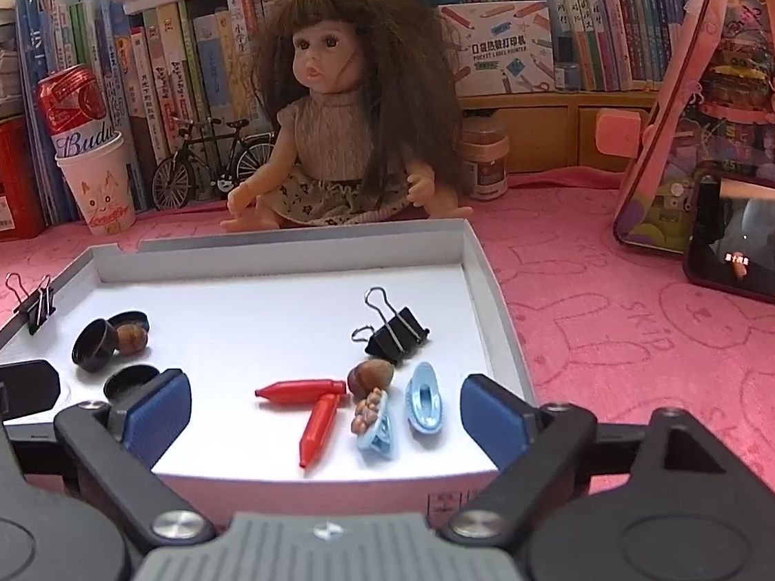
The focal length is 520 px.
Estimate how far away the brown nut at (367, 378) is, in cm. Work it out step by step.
Actual span ≈ 2.4 cm
Edges: (348, 386), (393, 368)
Span in the image = sqrt((393 - 348)^2 + (386 - 368)^2) = 48 px
Depth = focal length * actual span / span in the image = 520 * 2.4 / 48 = 26.0 cm
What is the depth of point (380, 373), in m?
0.25
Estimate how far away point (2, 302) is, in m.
0.41
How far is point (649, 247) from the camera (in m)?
0.34
